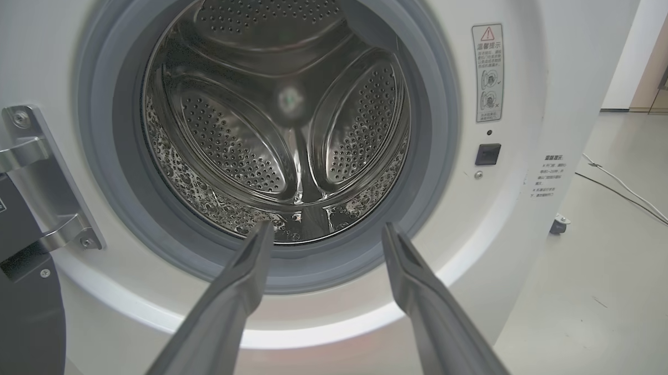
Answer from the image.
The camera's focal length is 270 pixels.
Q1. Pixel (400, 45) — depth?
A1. 206mm from the camera.

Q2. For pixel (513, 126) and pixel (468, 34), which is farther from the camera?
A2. Pixel (513, 126).

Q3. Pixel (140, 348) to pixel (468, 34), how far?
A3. Just about 423mm.

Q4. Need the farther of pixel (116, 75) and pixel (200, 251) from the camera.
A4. It's pixel (200, 251).

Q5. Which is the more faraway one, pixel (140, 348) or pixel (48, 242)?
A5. I think pixel (140, 348).

